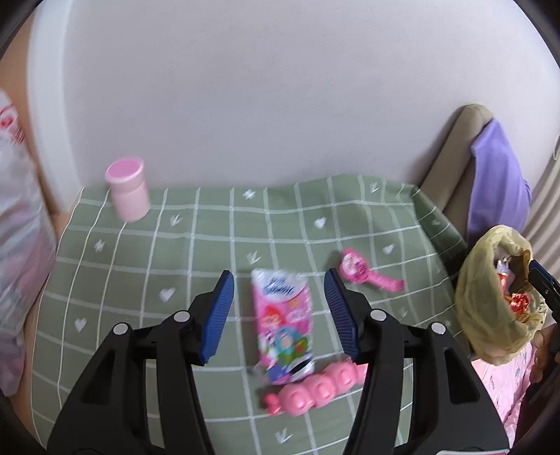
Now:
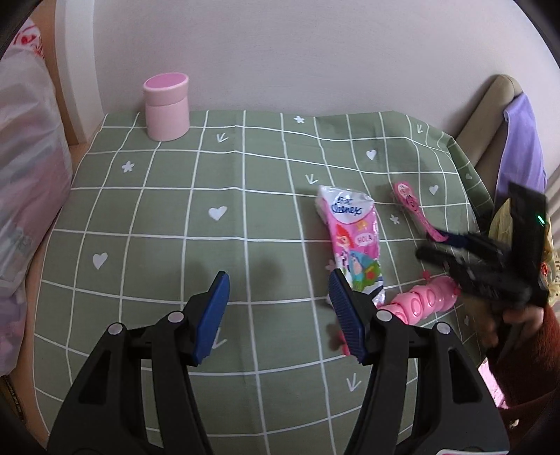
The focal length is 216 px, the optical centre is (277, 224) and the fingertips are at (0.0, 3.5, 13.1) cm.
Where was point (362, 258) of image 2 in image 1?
[293, 333]
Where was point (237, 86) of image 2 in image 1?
[192, 165]
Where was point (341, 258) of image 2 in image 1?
[265, 337]
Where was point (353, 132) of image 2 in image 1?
[302, 201]
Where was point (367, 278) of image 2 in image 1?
[296, 351]
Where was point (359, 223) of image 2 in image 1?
[293, 301]
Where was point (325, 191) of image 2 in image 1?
[256, 276]
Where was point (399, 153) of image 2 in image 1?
[349, 218]
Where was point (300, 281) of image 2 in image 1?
[233, 352]
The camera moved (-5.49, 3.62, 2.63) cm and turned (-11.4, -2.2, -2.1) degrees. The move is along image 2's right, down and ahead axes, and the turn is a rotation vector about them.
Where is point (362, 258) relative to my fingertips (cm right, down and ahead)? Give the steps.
Match in image 1: (293, 333)
Lens distortion: too large to triangulate
Depth ~ 17.4 cm
Right of the camera ~ 7.3 cm
Down from the camera ~ 2.8 cm
From the fingertips = (right, down, depth) - fingertips = (7.3, 2.8, 17.4) - (0.0, 3.5, 13.1) = (7.3, -0.7, 4.3) cm
If I closed now, would that point be between the fingertips? no
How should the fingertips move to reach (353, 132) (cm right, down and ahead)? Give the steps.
Match in image 1: (302, 201)
Lens distortion: too large to triangulate
Depth ~ 26.1 cm
Right of the camera ~ 10.2 cm
Down from the camera ~ -12.6 cm
From the fingertips = (right, down, depth) - fingertips = (10.2, -12.6, 26.1) - (0.0, 3.5, 13.1) = (10.2, -16.1, 13.0) cm
If I closed now, would that point be between the fingertips? no
